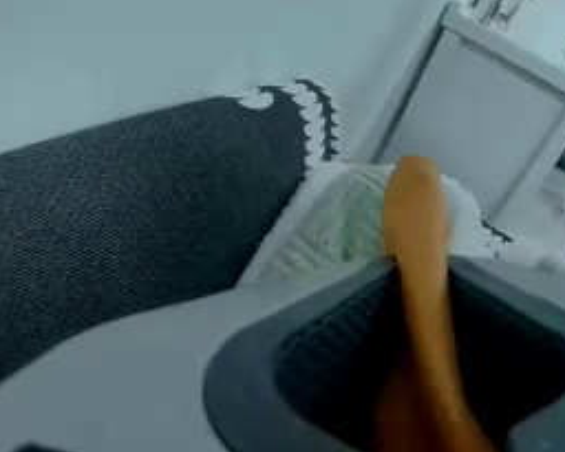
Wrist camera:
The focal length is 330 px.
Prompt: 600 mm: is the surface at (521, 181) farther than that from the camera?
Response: yes

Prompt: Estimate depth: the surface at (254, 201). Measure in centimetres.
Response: around 34.3 cm

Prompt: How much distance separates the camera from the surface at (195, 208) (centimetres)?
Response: around 30.0 cm

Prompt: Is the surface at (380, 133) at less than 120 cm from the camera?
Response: yes

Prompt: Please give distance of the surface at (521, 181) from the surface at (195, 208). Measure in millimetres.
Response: around 892 mm

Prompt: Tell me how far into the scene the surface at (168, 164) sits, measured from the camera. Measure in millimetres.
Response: around 276 mm

